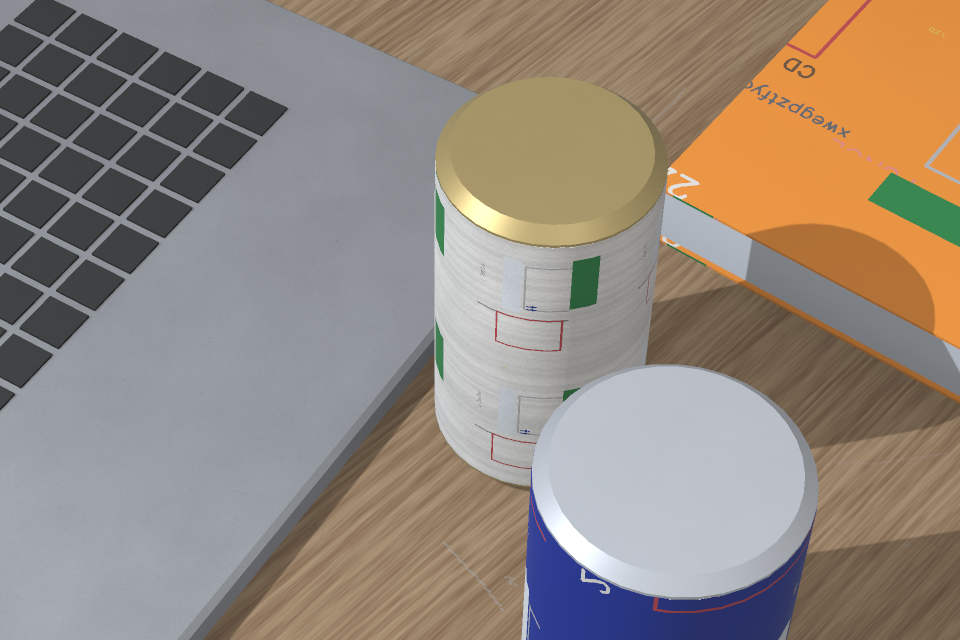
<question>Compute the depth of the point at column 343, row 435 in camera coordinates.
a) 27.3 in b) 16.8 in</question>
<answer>a) 27.3 in</answer>
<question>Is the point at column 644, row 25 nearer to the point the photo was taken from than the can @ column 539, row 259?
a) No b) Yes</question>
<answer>a) No</answer>
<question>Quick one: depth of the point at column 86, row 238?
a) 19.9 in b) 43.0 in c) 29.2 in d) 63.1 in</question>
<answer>c) 29.2 in</answer>
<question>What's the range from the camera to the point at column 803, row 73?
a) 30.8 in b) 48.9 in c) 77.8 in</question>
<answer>a) 30.8 in</answer>
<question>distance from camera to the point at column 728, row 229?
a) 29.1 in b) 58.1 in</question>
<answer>a) 29.1 in</answer>
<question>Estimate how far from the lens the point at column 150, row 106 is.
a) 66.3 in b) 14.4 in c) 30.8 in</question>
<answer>c) 30.8 in</answer>
